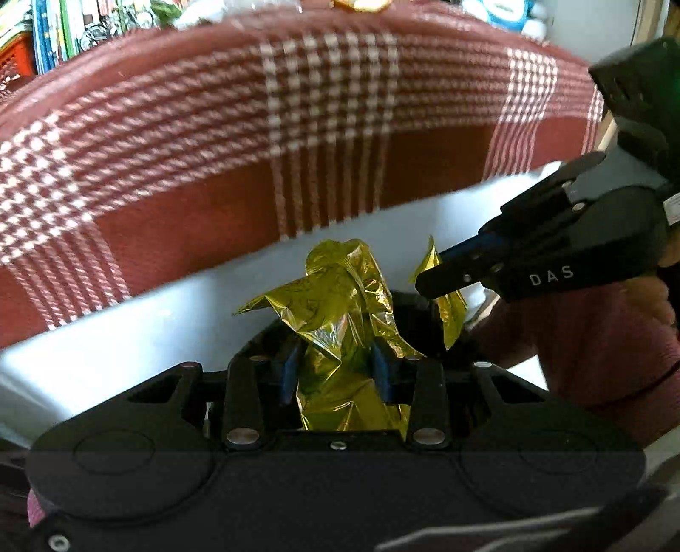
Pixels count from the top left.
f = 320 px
Input: Range to point 553,38?
Output: 41.3cm
Input: Where along the depth axis is point 111,73, counting from the camera?
Output: 12.4cm
Input: Let me know the depth of point 429,382.
Output: 8.4cm
Input: How far apart, point to point, are point 412,379 and point 305,8?
Output: 39.7cm
